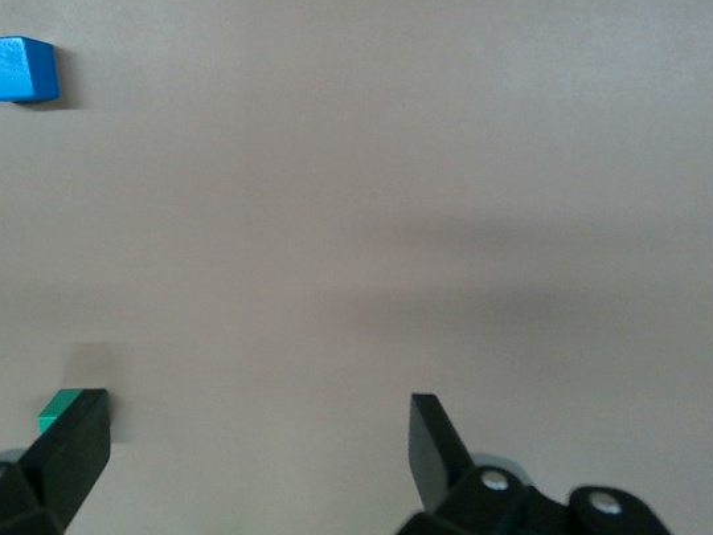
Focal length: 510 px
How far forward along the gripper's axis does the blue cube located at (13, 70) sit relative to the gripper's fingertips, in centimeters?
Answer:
The blue cube located at (13, 70): 27.6 centimeters.
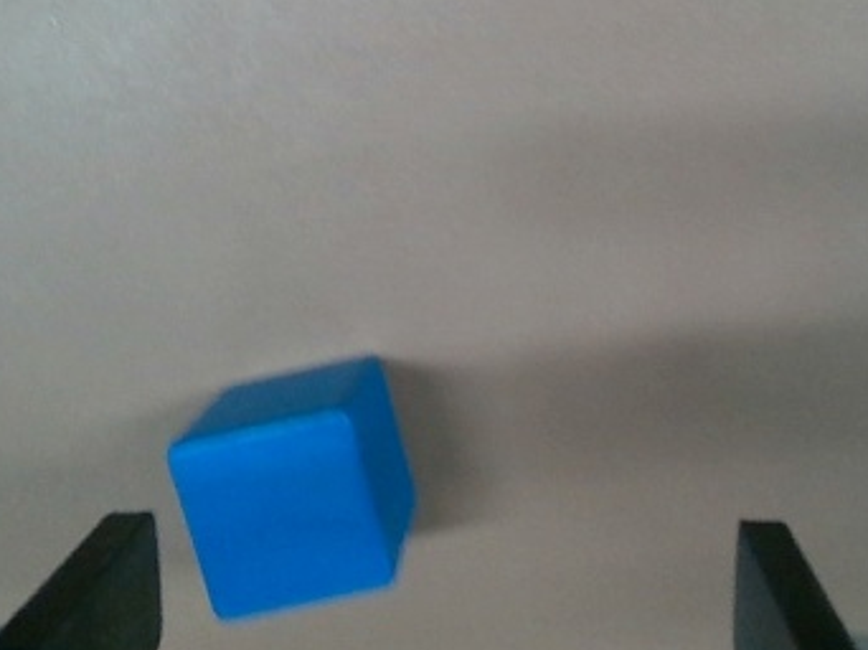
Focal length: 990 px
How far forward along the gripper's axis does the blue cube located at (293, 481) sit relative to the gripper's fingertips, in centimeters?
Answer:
The blue cube located at (293, 481): 8.3 centimeters.
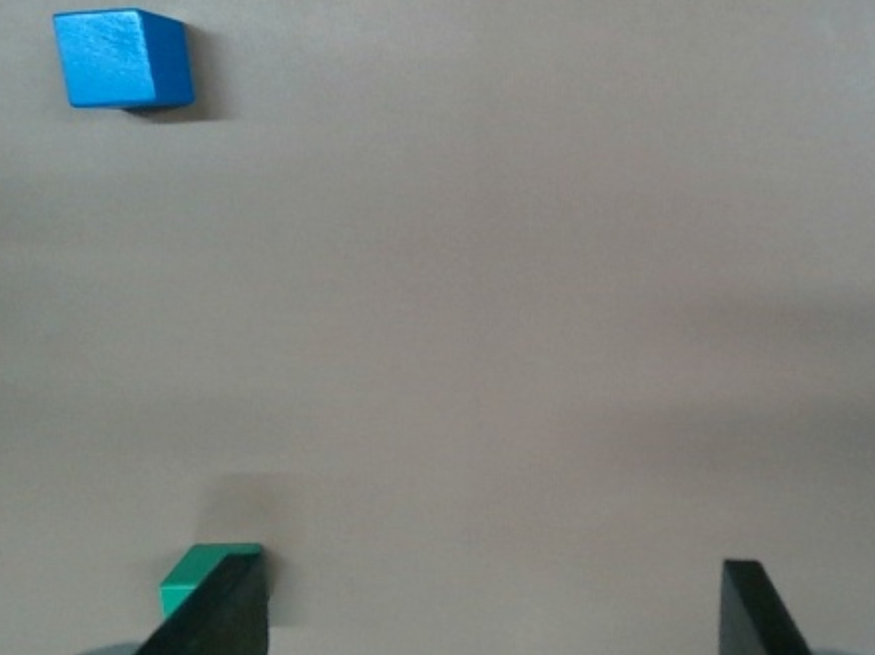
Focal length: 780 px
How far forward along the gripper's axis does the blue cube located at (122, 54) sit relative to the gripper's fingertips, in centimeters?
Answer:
The blue cube located at (122, 54): 27.5 centimeters.
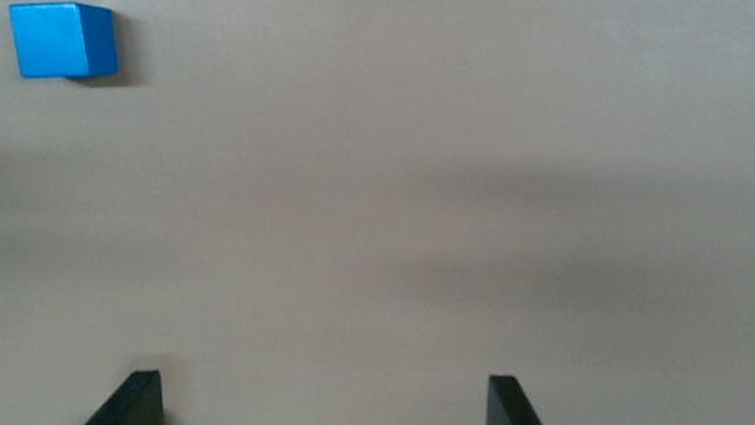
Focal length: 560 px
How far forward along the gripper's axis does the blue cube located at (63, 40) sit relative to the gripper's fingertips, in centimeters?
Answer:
The blue cube located at (63, 40): 23.2 centimeters.
